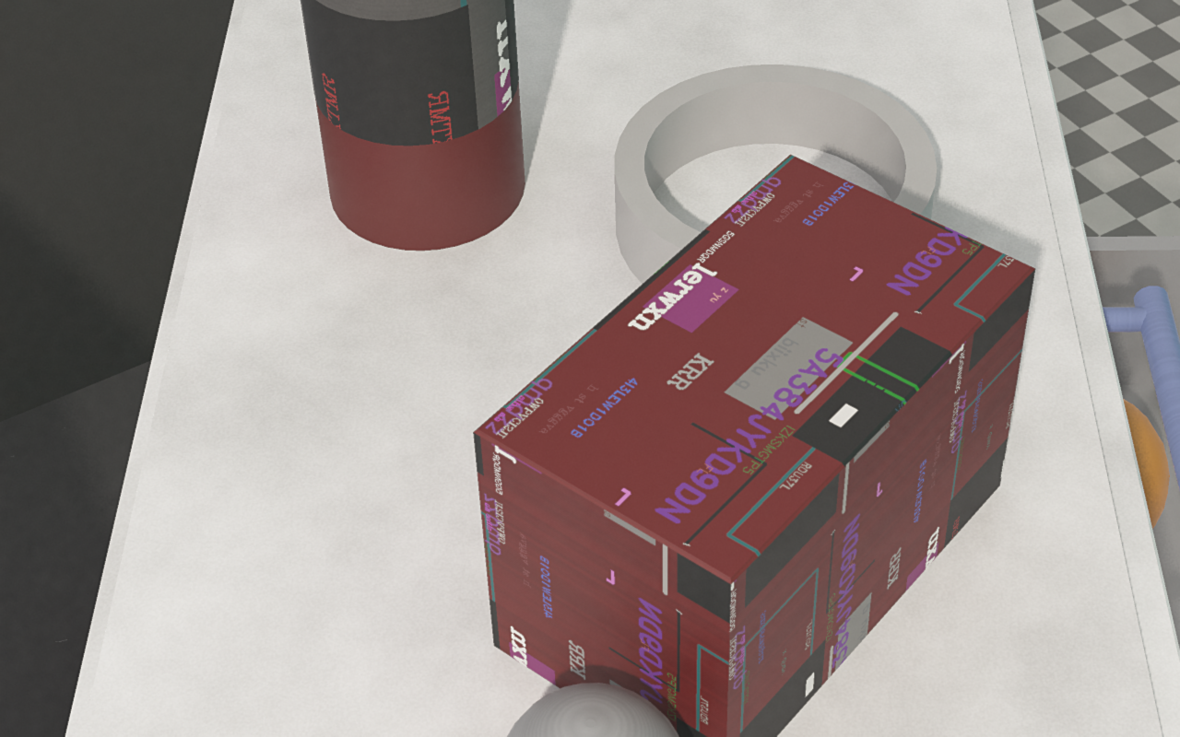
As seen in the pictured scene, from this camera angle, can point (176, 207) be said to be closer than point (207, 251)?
No

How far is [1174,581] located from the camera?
0.795m

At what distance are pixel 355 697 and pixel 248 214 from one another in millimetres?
187

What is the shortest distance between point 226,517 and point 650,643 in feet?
0.458

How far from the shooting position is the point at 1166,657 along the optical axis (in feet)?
1.737

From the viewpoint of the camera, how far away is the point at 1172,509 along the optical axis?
0.820 meters

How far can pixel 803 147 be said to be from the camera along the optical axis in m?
0.659

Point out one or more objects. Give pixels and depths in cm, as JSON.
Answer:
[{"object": "box", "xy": [752, 453], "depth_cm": 46.2}]

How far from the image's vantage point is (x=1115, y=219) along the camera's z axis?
8.116 feet

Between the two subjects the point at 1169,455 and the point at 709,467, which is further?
the point at 1169,455

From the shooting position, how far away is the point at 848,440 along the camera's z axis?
1.521 ft

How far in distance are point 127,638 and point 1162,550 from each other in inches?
17.04

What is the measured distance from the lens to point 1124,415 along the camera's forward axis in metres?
0.588

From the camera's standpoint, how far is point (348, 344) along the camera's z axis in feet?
1.977

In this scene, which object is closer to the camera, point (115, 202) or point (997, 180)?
point (997, 180)

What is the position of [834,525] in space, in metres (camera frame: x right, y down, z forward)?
(0.054, 0.035, 0.471)

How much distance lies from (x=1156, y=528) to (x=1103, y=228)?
1.707 metres

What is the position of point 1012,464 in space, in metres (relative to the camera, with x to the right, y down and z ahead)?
(0.112, 0.026, 0.563)
